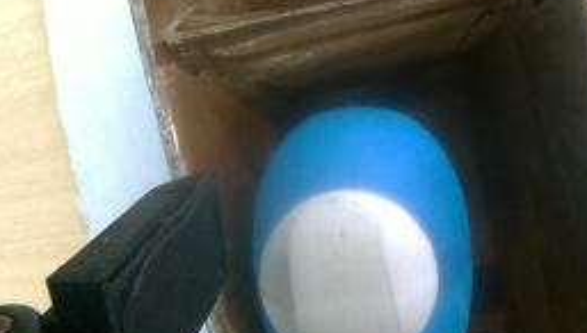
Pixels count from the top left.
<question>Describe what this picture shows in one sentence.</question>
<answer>A rounded blue object with a white oval area sits inside an open brown box, with a dark gripper finger at the lower left.</answer>
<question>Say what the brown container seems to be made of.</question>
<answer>Cardboard</answer>
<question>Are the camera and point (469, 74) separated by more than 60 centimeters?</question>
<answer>no</answer>
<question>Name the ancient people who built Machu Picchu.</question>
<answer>The Inca</answer>
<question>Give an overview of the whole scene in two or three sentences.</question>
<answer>The camera looks down into an open brown box holding a smooth, rounded object that is blue with a white oval area. A dark gripper finger reaches in from the lower left. To the left of the box are a pale strip and a light wood-toned surface.</answer>
